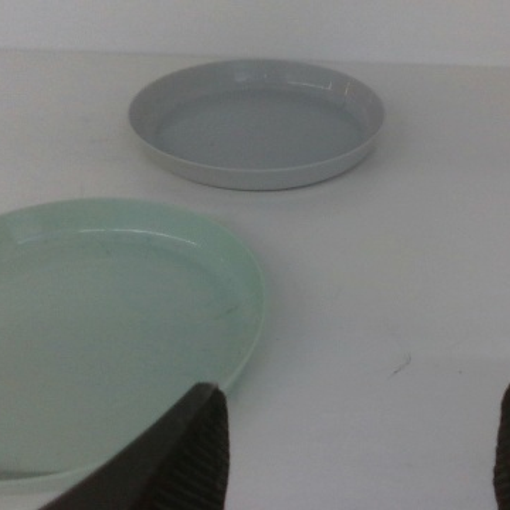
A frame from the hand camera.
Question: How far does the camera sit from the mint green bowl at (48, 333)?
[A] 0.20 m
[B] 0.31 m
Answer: B

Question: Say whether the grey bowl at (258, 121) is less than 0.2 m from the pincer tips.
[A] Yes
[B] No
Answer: B

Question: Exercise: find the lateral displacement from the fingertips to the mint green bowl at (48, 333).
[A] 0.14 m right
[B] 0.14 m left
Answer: B

